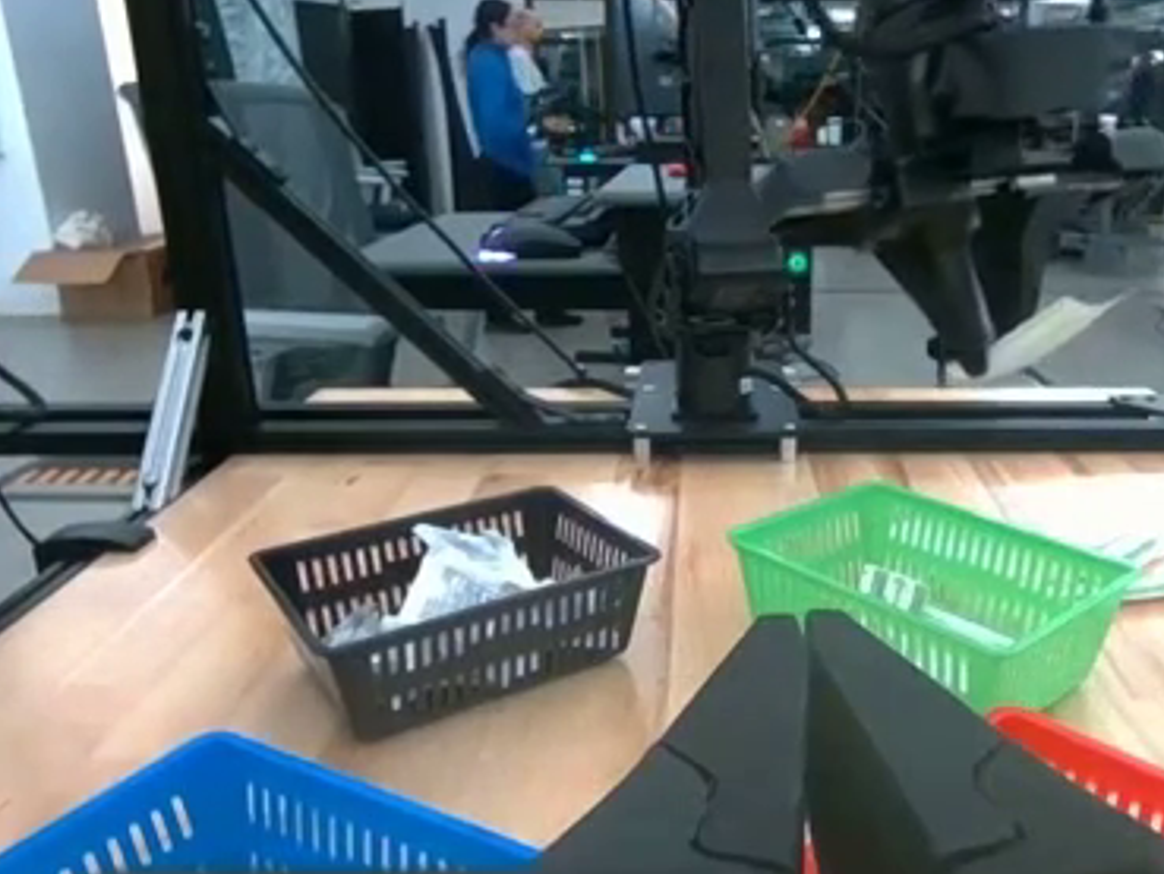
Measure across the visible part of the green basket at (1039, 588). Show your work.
Physical size ≈ 16.9 cm
Edges: (737, 530), (1098, 653)
Size in pixels = √((1098 − 737)² + (653 − 530)²) = 381 px
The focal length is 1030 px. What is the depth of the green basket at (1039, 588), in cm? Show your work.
Distance from the camera = focal length × physical size / size in pixels = 1030 × 16.9 / 381 = 45.7 cm
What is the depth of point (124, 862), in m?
0.30
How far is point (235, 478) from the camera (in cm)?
72.3
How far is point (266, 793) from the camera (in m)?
0.32
